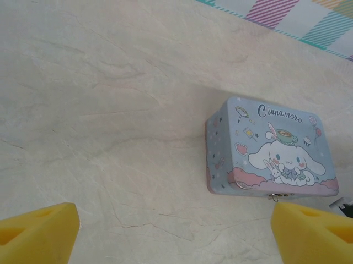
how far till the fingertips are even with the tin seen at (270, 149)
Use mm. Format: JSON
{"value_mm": 182}
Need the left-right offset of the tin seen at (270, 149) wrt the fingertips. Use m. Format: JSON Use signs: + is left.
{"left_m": -0.130}
